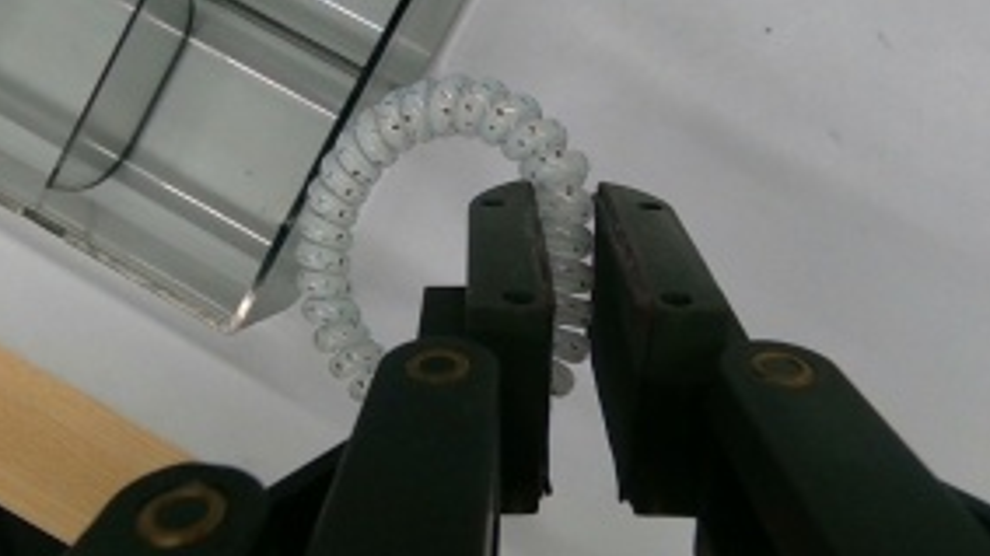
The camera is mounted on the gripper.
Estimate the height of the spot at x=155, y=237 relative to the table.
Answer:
Its height is 0.0cm.
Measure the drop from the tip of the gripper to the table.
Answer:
The drop is 8.3cm.
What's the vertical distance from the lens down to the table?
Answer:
The camera is at 19.6cm.
